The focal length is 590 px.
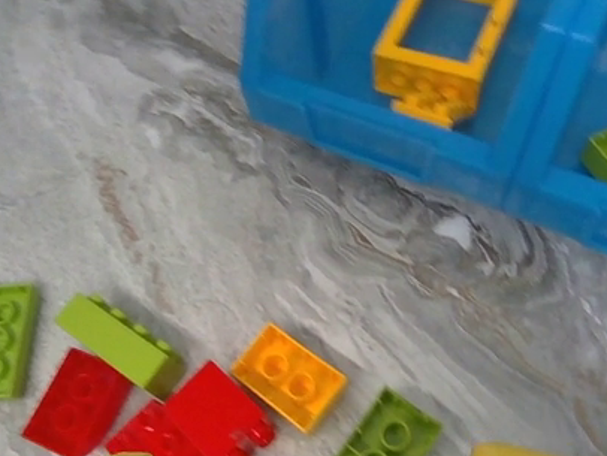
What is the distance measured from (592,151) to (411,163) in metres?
0.100

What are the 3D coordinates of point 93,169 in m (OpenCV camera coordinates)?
(-0.135, -0.037, 0.376)

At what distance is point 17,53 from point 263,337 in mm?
309

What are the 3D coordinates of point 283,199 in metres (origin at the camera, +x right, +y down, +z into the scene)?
(-0.012, -0.016, 0.346)

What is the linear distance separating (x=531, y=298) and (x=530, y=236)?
1.42 inches

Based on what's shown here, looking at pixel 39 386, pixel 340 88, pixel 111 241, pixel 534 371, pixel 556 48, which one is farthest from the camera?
pixel 340 88

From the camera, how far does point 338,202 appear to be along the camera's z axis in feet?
1.119

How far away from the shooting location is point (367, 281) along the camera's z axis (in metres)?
0.314

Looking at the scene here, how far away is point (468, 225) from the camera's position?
12.73 inches

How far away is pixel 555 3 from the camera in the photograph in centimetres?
24.3

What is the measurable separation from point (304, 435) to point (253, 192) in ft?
0.477

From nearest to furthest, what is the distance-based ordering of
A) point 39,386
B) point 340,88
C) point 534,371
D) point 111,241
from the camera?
1. point 534,371
2. point 39,386
3. point 111,241
4. point 340,88

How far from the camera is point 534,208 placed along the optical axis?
28.1cm

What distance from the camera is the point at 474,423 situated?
27.2cm

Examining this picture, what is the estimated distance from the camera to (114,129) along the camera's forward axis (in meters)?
0.390

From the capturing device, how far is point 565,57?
0.239 m

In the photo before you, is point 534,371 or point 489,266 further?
point 489,266

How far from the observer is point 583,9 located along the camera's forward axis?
9.41 inches

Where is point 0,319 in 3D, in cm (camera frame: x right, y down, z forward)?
(-16.9, 5.1, 32.3)

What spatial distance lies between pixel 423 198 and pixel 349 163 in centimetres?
5.0

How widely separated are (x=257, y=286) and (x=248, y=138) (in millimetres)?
103

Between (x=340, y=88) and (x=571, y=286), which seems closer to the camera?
(x=571, y=286)

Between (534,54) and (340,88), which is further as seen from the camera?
(340,88)
